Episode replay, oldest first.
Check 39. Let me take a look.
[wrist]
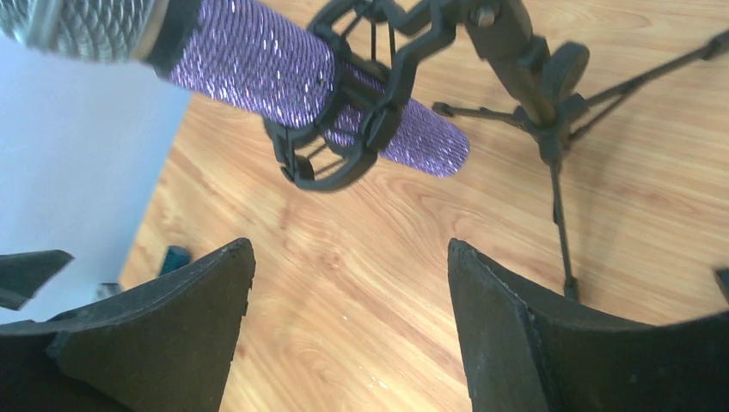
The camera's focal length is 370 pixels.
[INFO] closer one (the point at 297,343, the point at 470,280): the point at 470,280
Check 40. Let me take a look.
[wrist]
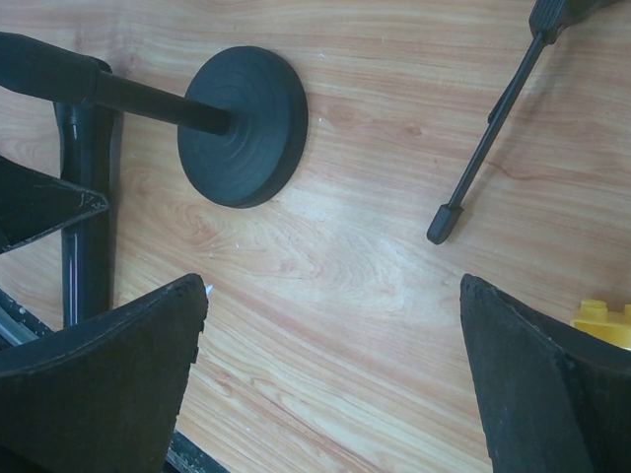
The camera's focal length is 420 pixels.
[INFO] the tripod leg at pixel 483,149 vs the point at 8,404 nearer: the point at 8,404
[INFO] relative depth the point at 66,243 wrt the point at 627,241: 8.1 inches
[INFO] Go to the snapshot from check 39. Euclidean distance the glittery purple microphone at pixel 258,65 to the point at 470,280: 4.0 inches
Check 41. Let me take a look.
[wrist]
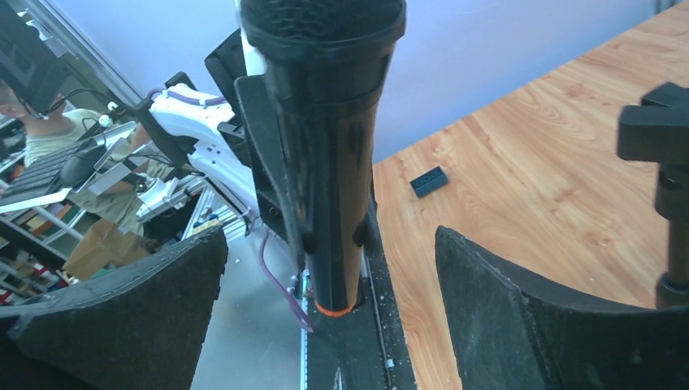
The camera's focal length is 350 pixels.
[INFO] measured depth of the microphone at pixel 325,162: 5.3 inches
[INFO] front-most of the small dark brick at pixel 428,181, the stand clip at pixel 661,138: the stand clip
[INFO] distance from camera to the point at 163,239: 58.7 inches
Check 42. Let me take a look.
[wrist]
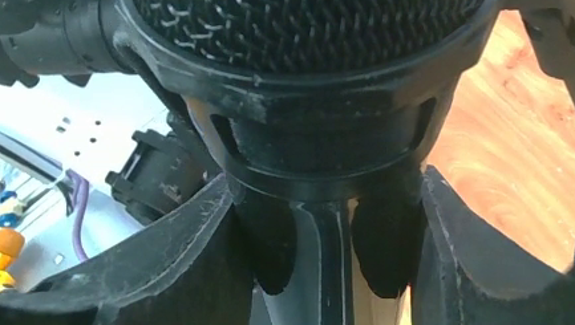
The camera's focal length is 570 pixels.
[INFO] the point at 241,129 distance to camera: 3.9 inches
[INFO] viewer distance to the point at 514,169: 18.8 inches
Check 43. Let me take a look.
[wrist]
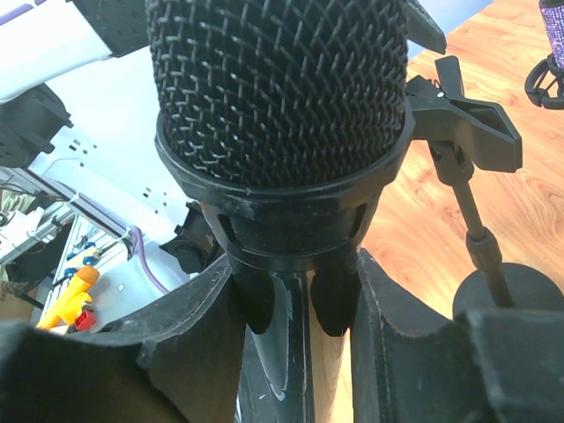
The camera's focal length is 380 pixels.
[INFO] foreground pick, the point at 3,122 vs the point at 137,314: the point at 137,314
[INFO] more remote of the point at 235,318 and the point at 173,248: the point at 173,248
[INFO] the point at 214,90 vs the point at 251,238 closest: the point at 214,90
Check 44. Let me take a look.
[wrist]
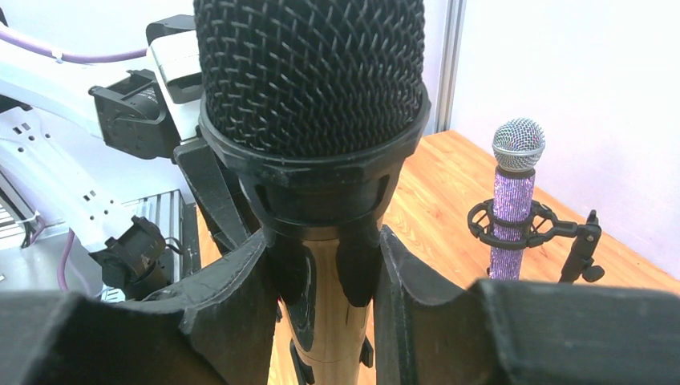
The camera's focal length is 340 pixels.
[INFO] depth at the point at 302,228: 3.8 inches
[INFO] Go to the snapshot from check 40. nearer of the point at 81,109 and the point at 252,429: the point at 252,429
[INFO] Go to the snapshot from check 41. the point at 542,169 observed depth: 21.8 inches
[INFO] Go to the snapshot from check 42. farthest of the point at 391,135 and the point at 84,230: the point at 84,230
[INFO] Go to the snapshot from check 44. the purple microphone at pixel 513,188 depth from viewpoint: 14.8 inches
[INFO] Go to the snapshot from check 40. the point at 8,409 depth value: 2.6 inches
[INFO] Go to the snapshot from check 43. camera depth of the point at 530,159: 19.0 inches
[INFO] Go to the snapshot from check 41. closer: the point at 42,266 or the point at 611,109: the point at 611,109
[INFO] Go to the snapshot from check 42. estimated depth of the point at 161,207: 21.8 inches
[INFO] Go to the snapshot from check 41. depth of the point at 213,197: 46.9 inches
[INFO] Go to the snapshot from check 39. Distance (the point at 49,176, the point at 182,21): 23.7 inches
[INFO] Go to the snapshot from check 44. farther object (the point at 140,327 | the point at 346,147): the point at 346,147
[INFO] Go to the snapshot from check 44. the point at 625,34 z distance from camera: 20.2 inches
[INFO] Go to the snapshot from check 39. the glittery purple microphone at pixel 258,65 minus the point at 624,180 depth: -4.6 inches
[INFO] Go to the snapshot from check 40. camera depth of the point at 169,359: 4.8 inches
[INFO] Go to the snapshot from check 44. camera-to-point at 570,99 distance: 24.4 inches
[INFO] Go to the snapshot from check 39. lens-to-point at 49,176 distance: 21.6 inches
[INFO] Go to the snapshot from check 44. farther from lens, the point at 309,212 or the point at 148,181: the point at 148,181
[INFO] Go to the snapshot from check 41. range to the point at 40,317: 2.3 inches
